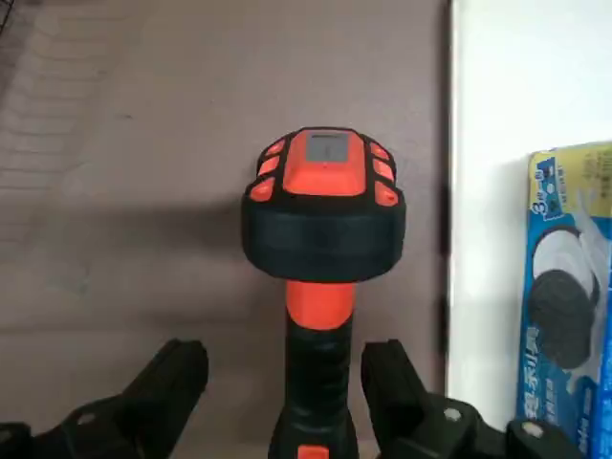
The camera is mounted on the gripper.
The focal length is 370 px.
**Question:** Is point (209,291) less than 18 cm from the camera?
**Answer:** No.

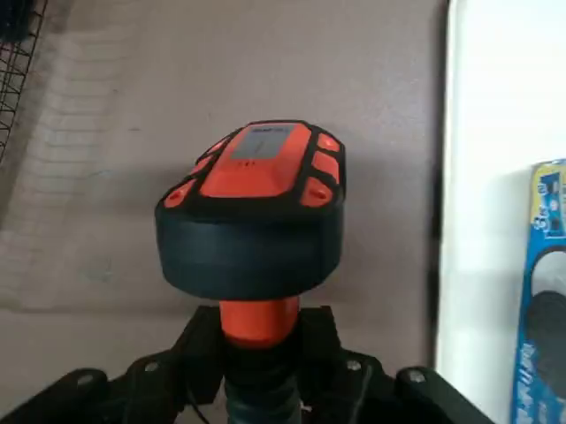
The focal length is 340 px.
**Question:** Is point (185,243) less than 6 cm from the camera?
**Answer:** No.

